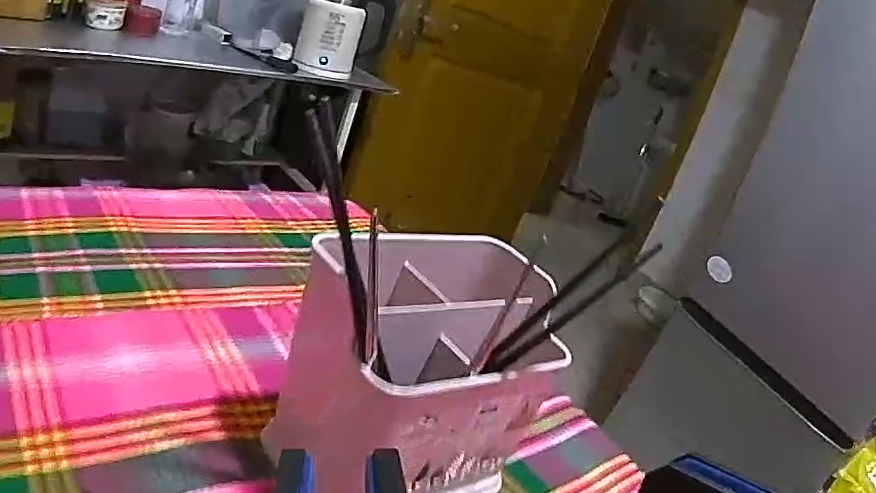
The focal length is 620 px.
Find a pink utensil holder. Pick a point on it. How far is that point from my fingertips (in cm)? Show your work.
Where the fingertips would meet: at (345, 469), depth ≈ 13.1 cm
Pink utensil holder: at (455, 432), depth ≈ 32.8 cm
Ahead = object depth − fingertip depth = 32.8 − 13.1 = 19.7 cm
Right of the fingertips ≈ 6.0 cm
Down from the fingertips ≈ 3.3 cm
Straight-line distance = √(ahead² + right² + down²) = √(19.7² + 6.0² + 3.3²) = 20.9 cm
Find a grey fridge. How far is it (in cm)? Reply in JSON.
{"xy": [850, 202], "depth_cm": 81.1}
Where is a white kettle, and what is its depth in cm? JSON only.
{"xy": [333, 31], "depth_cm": 130.9}
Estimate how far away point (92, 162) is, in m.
1.49
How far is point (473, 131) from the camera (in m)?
1.84
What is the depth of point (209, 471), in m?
0.34
